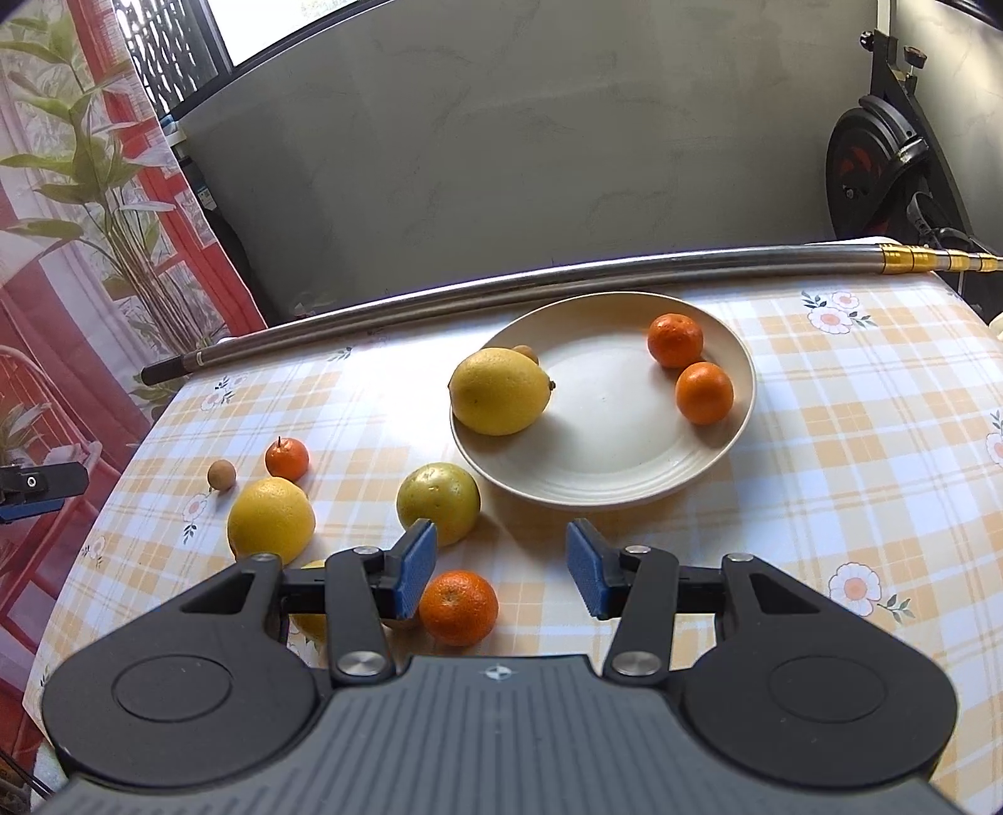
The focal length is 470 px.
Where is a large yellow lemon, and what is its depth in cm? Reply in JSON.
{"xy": [500, 390], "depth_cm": 27.3}
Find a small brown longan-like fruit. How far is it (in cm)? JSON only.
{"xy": [220, 476], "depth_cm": 34.1}
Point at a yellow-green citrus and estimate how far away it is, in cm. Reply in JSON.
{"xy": [439, 504], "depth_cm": 23.9}
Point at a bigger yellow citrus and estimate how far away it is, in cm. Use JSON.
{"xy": [271, 519], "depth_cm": 25.4}
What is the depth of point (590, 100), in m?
1.049
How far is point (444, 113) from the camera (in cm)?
113.0
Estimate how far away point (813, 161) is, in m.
1.005
